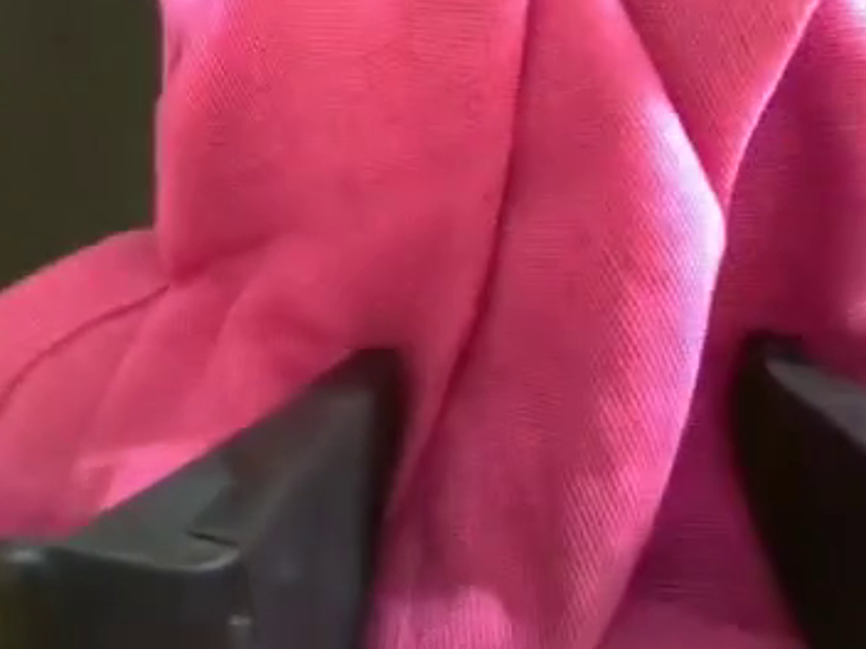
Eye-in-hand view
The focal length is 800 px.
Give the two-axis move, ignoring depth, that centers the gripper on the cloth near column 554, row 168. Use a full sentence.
In the wrist camera view, aligning the jaws with the cloth near column 554, row 168 takes a move of 0.004 meters left and 0.032 meters up.
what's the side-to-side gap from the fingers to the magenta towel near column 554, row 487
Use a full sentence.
In the left-right direction, the magenta towel near column 554, row 487 is displaced from the claw by 0.004 meters left.
